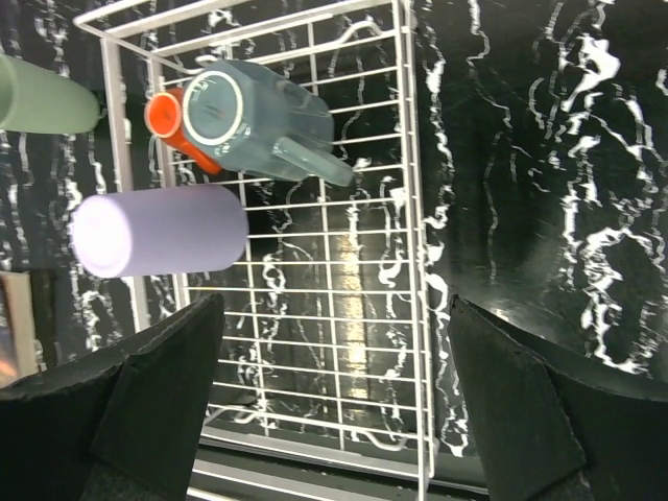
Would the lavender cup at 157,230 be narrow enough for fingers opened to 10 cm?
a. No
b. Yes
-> b
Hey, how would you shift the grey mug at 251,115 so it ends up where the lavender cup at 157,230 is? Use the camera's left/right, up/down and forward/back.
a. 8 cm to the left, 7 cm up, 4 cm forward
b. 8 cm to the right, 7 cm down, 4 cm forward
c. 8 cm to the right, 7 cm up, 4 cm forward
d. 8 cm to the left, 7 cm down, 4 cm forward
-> d
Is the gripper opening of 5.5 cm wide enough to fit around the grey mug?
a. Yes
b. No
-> b
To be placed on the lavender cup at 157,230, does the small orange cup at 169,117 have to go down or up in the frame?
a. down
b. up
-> a
